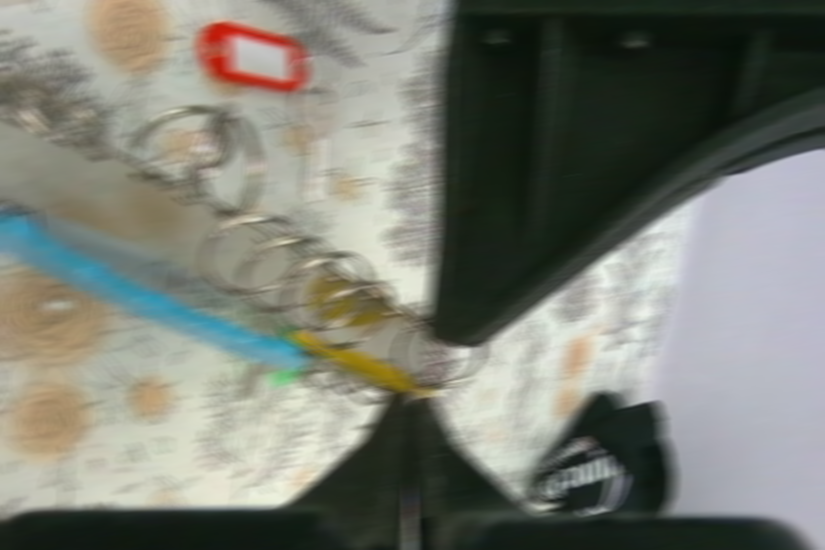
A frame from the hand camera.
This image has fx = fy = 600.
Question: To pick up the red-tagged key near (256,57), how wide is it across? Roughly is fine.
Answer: 2 cm

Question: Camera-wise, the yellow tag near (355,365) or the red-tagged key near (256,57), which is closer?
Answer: the yellow tag

